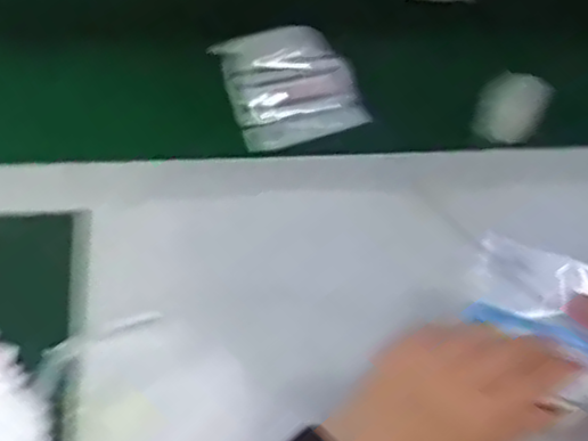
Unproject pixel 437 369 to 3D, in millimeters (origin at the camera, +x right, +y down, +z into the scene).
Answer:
(80, 84, 485)

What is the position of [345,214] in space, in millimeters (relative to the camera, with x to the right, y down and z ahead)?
(41, -5, 687)

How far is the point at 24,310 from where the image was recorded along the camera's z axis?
73.6cm

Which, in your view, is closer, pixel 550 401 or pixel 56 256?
pixel 550 401

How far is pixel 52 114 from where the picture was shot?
1033 millimetres

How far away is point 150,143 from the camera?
1.024 m

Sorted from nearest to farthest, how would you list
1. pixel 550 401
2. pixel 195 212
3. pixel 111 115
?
pixel 550 401, pixel 195 212, pixel 111 115

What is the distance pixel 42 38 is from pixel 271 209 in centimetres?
46.7

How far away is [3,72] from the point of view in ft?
3.311

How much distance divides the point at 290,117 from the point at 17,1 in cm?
40.8

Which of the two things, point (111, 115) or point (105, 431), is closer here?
point (105, 431)

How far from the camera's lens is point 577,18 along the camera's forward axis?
1017 mm

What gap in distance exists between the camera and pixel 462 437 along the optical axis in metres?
0.483

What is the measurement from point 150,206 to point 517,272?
27.1 cm

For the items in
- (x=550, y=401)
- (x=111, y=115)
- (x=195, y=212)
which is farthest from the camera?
(x=111, y=115)

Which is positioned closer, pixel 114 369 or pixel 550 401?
pixel 550 401

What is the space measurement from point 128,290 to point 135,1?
1.398 ft

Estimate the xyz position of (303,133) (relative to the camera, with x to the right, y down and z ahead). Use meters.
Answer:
(0.008, -0.077, 0.756)

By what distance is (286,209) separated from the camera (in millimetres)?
673

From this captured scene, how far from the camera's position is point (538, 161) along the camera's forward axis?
2.302 feet

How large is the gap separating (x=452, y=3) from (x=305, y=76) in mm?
183

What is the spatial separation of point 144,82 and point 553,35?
0.497m

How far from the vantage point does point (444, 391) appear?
48.5cm
